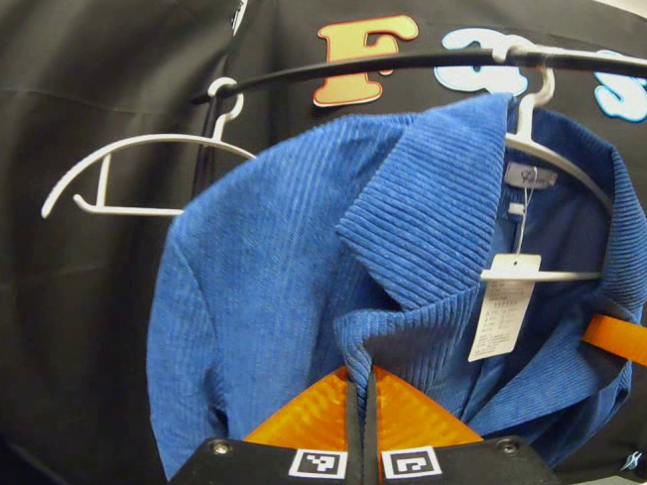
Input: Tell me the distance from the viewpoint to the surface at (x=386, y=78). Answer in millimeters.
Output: 681 millimeters
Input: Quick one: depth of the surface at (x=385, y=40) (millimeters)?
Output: 682 millimeters
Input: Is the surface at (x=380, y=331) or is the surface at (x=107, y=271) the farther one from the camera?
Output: the surface at (x=107, y=271)
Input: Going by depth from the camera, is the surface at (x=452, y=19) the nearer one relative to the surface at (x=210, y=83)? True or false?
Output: true
